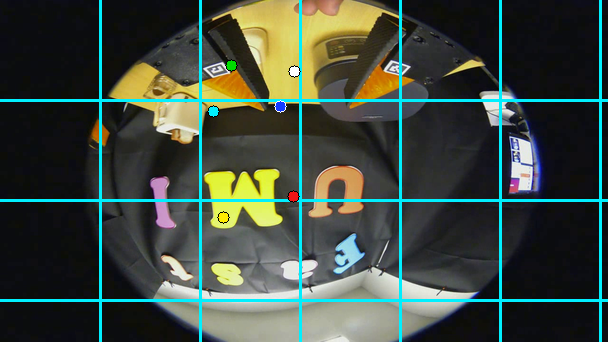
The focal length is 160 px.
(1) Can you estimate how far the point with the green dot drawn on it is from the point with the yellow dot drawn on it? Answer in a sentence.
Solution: The Euclidean distance from the point with the yellow dot drawn on it to the point with the green dot drawn on it measures 70.3 centimeters.
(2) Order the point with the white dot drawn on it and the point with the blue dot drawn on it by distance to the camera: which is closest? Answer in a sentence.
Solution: Comparing the point with the white dot drawn on it and the point with the blue dot drawn on it, the smaller distance from the camera belongs to the point with the white dot drawn on it.
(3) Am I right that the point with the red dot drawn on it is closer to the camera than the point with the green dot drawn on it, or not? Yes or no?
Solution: No
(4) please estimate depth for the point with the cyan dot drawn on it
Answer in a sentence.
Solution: The image puts the point with the cyan dot drawn on it at a depth of 61.6 centimeters.
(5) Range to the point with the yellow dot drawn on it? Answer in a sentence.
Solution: Along the camera's viewing axis, the point with the yellow dot drawn on it is 59.1 centimeters out.
